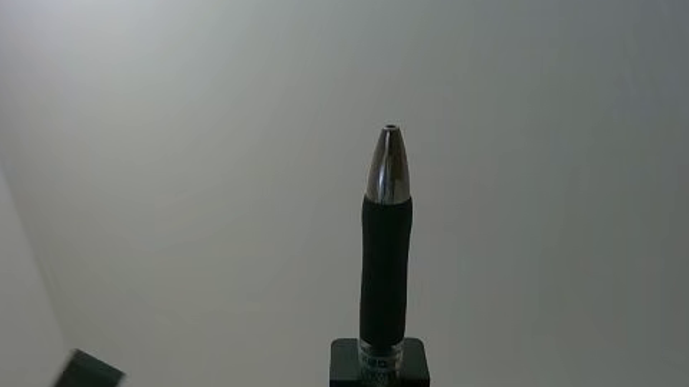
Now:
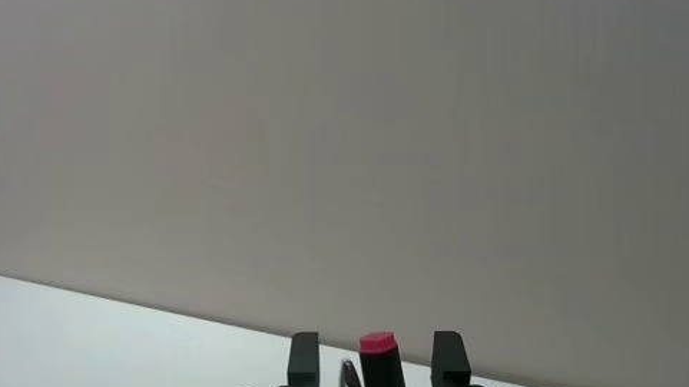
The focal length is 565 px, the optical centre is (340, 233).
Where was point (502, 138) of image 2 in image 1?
out of view
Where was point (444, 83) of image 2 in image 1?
[530, 370]
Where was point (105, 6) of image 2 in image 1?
[266, 317]
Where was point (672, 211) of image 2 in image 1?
out of view
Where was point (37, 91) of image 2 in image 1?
[215, 375]
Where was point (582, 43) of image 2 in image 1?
[631, 339]
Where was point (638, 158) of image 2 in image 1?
out of view
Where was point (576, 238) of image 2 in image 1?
out of view
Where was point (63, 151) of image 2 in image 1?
out of view
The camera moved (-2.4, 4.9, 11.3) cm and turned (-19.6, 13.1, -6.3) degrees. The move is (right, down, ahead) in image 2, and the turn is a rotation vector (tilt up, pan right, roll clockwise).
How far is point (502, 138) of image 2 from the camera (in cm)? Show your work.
Match in image 1: out of view, so can't triangulate
Estimated depth ≈ 32.8 cm
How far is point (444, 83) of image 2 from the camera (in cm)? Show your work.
Match in image 1: (530, 370)
Lens distortion: small
Without the rotation = (530, 370) rotated by (19.6, -13.1, 6.3) degrees = (386, 183)
Disparity in y = 183 − 83 = 100 px
Pixels from centre = 183 − 233 = -50 px
Depth = (focal length × move down − pixels from centre × move ahead) ÷ disparity = (565 × 4.9 − (-50) × 11.3) ÷ 100 = (2768.5 − (-565)) ÷ 100 = 3333.5 ÷ 100 = 33.3 cm
